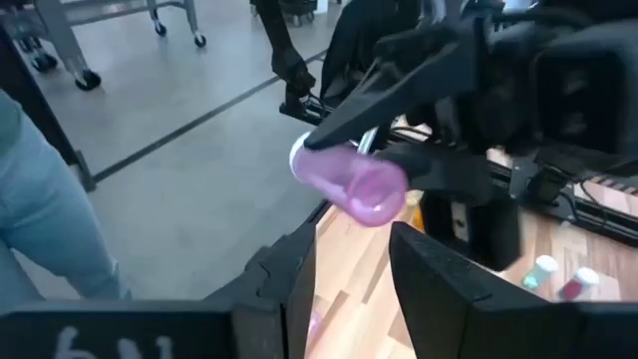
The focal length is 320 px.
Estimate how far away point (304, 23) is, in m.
4.051
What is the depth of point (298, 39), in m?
3.612
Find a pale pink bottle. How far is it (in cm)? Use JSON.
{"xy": [360, 180], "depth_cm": 11.5}
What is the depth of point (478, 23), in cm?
14.1
